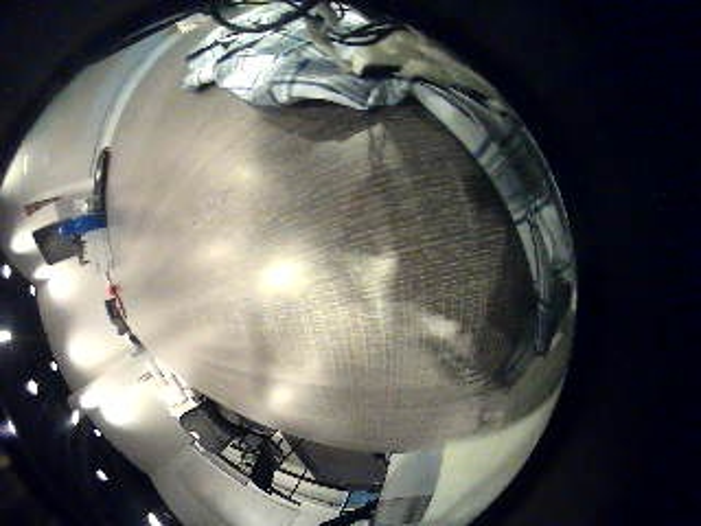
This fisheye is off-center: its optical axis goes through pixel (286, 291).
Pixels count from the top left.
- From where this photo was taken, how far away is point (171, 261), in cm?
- The camera sees point (171, 261) at a depth of 15.3 centimeters.
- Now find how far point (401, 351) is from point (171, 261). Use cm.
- The Euclidean distance from point (171, 261) to point (401, 351) measures 20.9 centimeters.
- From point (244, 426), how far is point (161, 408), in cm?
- A straight line from point (244, 426) to point (161, 408) would be 417.3 centimeters long.
